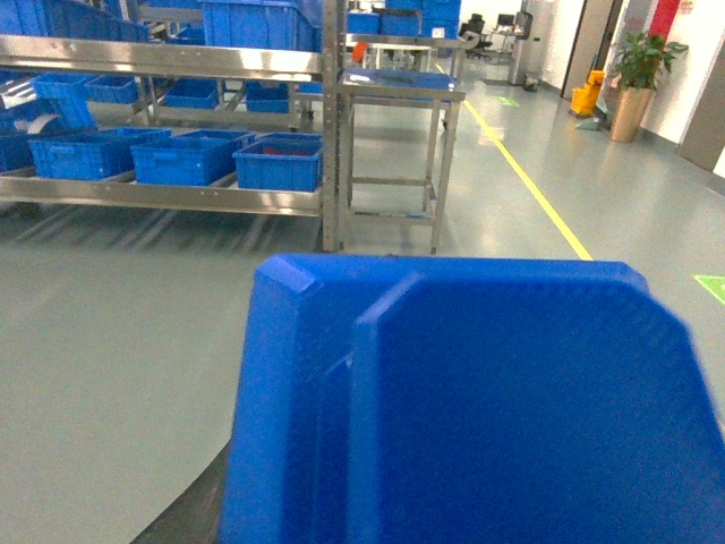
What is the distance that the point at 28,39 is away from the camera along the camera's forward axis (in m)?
1.655

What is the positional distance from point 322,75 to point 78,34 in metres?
0.987

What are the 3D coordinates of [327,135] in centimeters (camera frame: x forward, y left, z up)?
(193.5, 19.0, 62.5)

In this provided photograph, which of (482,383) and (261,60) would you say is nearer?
(482,383)

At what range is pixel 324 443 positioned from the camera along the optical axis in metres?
0.065

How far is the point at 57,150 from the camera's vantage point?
6.488 ft

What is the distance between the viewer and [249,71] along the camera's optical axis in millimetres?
1696

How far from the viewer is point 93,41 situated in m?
1.654

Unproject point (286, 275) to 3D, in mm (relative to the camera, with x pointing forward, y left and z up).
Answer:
(75, 14, 1)

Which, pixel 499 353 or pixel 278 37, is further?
pixel 278 37

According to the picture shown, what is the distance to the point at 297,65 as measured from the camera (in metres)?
1.682

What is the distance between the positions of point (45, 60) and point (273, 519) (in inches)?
86.39

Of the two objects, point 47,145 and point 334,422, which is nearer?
point 334,422

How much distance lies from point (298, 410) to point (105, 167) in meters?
2.335

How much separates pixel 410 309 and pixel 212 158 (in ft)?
7.184

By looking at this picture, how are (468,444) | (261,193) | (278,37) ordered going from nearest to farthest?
(468,444) < (278,37) < (261,193)

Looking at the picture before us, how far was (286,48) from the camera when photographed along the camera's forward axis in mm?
1670

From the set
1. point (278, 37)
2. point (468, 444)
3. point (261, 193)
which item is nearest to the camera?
point (468, 444)

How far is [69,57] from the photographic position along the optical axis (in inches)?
66.09

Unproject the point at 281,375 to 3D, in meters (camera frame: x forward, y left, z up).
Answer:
(0.070, 0.014, -0.014)

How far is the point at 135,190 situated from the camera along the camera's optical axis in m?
1.956

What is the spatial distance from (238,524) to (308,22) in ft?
6.873

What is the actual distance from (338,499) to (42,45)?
7.177 feet
